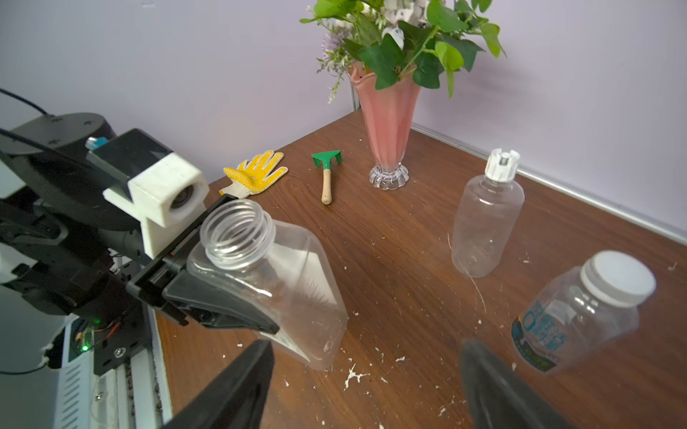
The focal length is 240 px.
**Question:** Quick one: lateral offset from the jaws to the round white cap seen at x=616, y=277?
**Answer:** 210 millimeters right.

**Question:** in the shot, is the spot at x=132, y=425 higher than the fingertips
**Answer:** No.

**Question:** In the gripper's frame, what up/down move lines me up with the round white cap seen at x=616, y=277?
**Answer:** 41 millimeters down.

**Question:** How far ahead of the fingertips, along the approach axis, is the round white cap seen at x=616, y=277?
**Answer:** 93 millimeters.

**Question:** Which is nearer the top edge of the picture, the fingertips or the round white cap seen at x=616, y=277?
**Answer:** The round white cap seen at x=616, y=277.

